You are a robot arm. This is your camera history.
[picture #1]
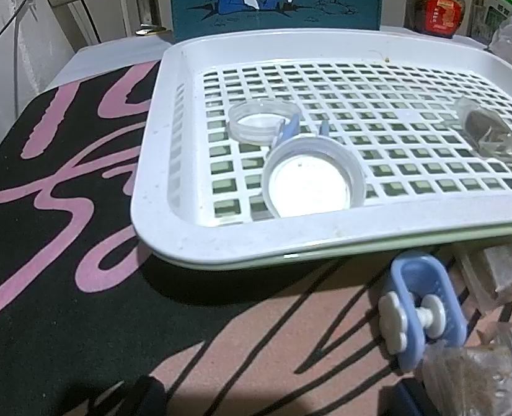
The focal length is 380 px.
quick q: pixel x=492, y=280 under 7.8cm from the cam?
no
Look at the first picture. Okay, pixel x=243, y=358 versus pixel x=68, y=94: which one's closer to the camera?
pixel x=243, y=358
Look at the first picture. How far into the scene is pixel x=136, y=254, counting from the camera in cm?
16.6
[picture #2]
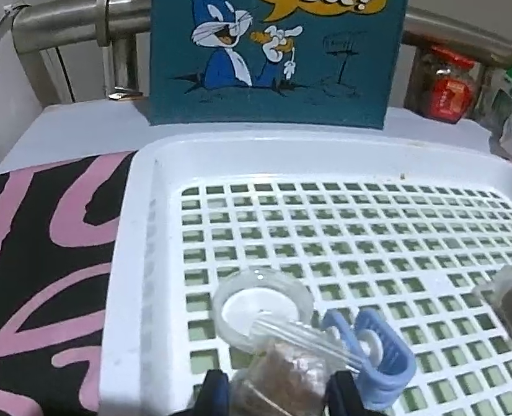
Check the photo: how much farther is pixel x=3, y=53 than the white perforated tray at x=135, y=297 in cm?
20.1
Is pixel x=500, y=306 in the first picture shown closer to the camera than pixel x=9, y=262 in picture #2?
yes
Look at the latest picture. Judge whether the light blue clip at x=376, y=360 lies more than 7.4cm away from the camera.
yes
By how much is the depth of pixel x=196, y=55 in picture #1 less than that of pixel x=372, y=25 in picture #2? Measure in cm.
6.2
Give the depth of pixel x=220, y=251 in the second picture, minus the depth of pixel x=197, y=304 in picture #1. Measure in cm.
5.2
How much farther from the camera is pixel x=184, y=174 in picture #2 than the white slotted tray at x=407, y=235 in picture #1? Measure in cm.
13.1
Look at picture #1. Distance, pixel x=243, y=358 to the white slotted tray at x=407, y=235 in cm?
7.1
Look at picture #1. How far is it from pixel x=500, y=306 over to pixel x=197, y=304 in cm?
12.7
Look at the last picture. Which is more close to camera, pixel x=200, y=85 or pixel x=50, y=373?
pixel x=50, y=373
